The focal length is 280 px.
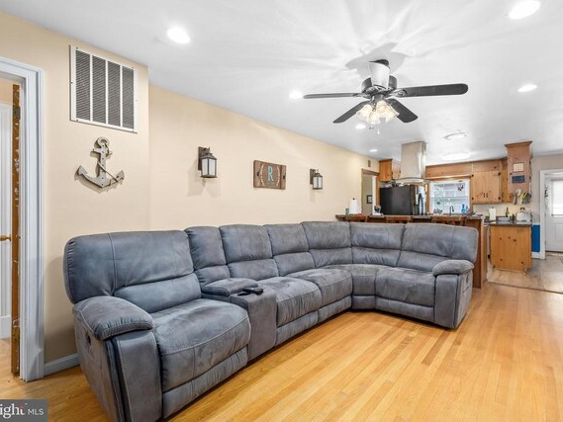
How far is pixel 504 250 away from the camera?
5570 millimetres

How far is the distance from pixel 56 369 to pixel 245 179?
8.82 feet

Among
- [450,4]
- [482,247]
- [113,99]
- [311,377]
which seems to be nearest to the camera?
[450,4]

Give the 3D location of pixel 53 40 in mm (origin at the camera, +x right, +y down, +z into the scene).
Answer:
(-1715, -1295, 2247)

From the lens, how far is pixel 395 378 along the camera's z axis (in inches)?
81.1

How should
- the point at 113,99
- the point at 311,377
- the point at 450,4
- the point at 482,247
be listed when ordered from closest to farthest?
the point at 450,4, the point at 311,377, the point at 113,99, the point at 482,247

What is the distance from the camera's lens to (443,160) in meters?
6.99

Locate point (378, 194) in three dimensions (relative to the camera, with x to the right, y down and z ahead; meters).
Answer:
(2.47, -0.43, 7.10)

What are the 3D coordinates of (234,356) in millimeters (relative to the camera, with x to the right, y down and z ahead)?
(-337, 1048, 2071)

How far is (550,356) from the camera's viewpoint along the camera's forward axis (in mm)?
2281

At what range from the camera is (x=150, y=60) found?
261 cm

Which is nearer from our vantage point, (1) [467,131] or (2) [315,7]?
(2) [315,7]

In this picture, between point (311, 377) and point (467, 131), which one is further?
point (467, 131)

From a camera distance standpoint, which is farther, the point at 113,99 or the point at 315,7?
the point at 113,99

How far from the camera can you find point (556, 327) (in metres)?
2.83

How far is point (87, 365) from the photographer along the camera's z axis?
72.7 inches

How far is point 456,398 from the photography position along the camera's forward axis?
71.5 inches

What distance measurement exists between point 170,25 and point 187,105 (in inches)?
52.0

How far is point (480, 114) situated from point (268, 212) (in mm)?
3245

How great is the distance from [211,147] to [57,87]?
1589mm

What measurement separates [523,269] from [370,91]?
5385 millimetres

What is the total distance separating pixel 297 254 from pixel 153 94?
2464 mm

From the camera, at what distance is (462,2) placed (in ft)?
5.67
